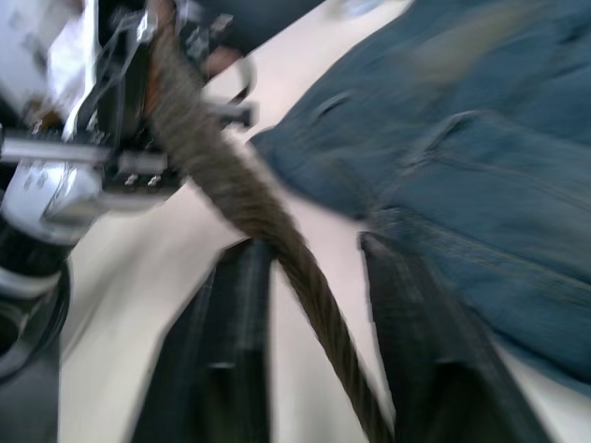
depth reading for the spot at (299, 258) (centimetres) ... 9.1
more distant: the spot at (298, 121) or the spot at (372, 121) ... spot at (298, 121)
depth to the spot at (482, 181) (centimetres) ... 20.7
